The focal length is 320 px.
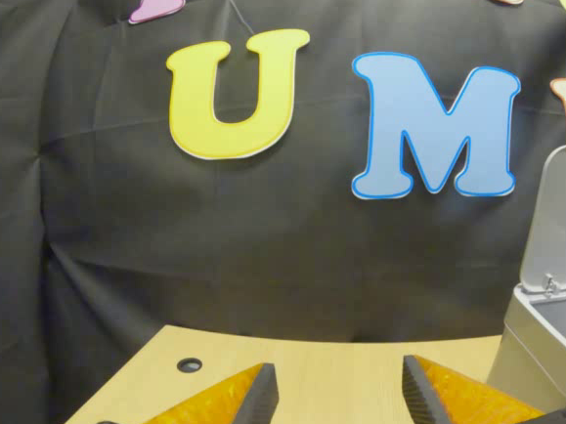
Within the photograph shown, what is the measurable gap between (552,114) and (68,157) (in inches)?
47.65

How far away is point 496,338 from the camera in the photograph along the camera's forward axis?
0.607 metres

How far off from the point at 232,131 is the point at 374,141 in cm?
28.7

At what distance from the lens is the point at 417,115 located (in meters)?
0.550

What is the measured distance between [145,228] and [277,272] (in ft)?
1.083

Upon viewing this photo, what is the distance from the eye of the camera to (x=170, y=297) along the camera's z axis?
2.350ft

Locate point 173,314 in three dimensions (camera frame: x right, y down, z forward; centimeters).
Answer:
(-28.7, 28.7, 72.6)

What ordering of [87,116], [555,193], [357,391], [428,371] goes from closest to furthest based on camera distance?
[428,371] → [555,193] → [357,391] → [87,116]

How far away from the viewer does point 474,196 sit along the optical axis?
569 mm

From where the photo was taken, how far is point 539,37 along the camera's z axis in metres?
0.447

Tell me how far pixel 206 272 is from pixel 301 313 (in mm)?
238

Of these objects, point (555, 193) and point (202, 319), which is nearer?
point (555, 193)

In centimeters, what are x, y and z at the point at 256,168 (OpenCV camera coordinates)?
(-5.5, -10.0, 63.0)

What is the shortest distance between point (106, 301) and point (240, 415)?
0.853 metres

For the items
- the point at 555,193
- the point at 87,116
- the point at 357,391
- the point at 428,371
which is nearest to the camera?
the point at 428,371

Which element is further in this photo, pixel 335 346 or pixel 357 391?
pixel 335 346

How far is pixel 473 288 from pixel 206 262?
616 mm

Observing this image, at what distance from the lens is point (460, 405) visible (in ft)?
0.265

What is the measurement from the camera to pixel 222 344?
2.256 feet

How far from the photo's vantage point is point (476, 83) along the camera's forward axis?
518 mm

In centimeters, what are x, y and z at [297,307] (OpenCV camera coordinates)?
(2.9, 24.1, 66.8)

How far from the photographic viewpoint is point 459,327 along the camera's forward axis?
62.5 centimetres
